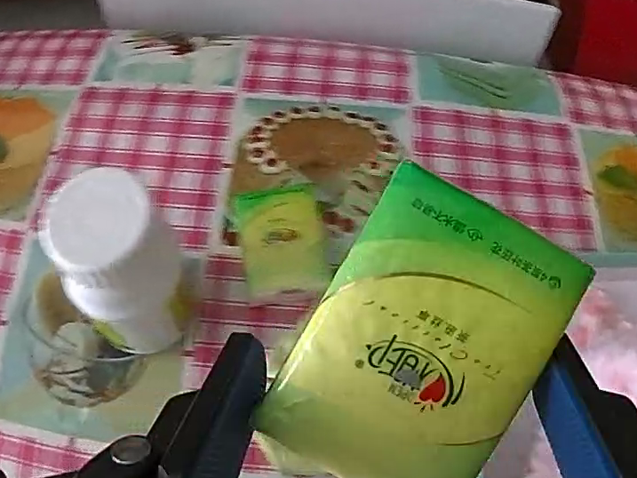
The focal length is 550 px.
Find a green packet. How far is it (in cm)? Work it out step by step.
Location: (448, 306)
Endpoints: (326, 290), (520, 404)
Span in the image = √((520 - 326)² + (404 - 290)²) = 225 px
Real span ≈ 4.5 cm
Distance = focal length × real span / span in the image = 550 × 4.5 / 225 = 11.0 cm
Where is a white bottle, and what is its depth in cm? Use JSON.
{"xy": [117, 258], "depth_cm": 19.2}
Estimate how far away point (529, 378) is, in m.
0.102
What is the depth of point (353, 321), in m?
0.105
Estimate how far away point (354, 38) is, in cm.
45.5
